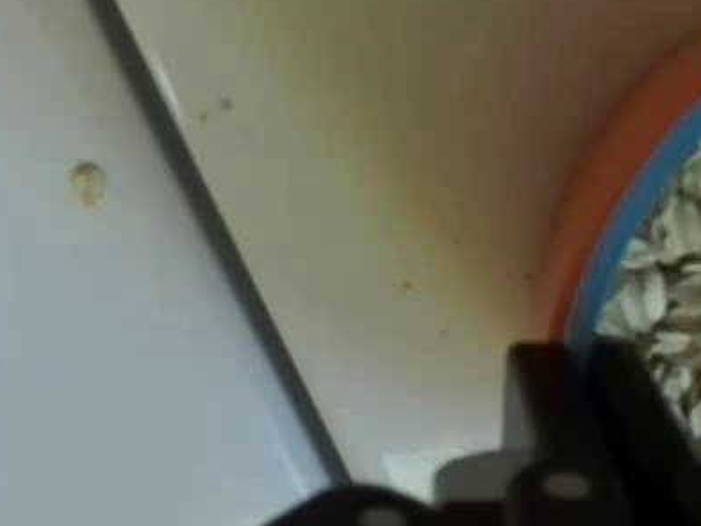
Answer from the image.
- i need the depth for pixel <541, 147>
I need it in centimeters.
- 21.3 cm.
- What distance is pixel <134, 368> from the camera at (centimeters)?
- 22.0 cm.
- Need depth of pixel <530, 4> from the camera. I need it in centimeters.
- 20.4 cm.
